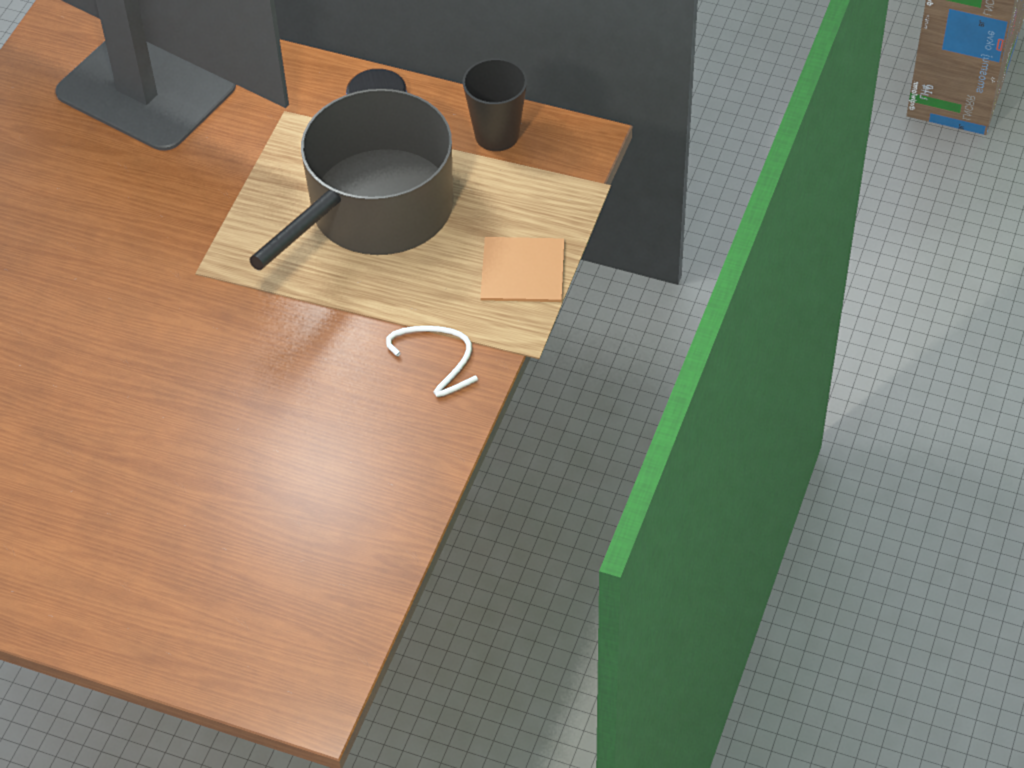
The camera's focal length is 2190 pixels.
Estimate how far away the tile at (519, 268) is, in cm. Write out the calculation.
Physical span ≈ 10.5 cm
Edges: (483, 268), (562, 270)
Span in pixels = √((562 - 483)² + (270 - 268)²) = 79 px
Distance from the camera = focal length × physical span / span in pixels = 2190 × 10.5 / 79 = 291.1 cm
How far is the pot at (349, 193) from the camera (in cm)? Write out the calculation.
Physical span ≈ 21.4 cm
Edges: (338, 98), (357, 252)
Span in pixels = √((357 - 338)² + (252 - 98)²) = 155 px
Distance from the camera = focal length × physical span / span in pixels = 2190 × 21.4 / 155 = 302.4 cm
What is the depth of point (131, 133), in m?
3.06
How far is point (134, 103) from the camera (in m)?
3.10
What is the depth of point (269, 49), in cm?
286.9
